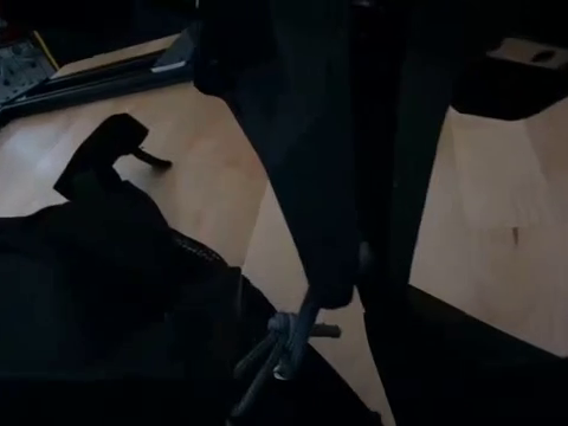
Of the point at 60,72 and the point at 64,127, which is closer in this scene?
the point at 64,127

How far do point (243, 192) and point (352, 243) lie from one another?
0.216 meters

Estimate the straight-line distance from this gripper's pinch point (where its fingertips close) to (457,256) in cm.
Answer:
13.4

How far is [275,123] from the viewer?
92mm

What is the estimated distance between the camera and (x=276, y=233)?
10.10 inches

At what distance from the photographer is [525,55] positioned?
4.96 inches

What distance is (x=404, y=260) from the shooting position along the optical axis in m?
0.093

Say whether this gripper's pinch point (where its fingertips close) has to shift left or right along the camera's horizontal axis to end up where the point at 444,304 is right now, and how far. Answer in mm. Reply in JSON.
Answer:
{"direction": "right", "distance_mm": 31}

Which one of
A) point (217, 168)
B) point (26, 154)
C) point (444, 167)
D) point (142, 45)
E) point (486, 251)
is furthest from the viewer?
point (142, 45)

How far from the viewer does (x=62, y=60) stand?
1293mm

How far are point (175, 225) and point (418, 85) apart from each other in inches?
9.25

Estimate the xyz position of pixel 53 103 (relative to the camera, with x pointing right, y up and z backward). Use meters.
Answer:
(-0.337, 0.161, -0.538)

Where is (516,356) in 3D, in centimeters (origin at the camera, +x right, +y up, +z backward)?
(3.5, -2.2, -6.0)

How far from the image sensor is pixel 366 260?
0.093 meters

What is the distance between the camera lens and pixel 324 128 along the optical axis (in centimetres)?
8.4

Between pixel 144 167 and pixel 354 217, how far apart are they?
12.47 inches

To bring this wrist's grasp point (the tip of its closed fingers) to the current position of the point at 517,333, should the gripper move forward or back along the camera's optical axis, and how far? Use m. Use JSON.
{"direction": "forward", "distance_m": 0.067}

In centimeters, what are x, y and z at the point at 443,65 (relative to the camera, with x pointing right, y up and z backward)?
(3.8, 3.6, -9.5)

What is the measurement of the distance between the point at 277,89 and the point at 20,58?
497.5cm

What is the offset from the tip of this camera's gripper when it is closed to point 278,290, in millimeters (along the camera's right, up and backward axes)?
(-6, -25, -115)

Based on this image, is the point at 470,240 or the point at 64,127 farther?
the point at 64,127

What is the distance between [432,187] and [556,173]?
6.6cm

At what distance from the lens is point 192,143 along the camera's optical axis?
0.367 meters

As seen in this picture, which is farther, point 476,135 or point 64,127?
point 64,127

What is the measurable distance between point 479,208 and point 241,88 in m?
0.175

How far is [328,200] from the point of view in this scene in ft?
0.278

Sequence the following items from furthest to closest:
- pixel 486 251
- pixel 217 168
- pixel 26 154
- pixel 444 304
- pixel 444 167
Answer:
pixel 26 154
pixel 217 168
pixel 444 167
pixel 486 251
pixel 444 304
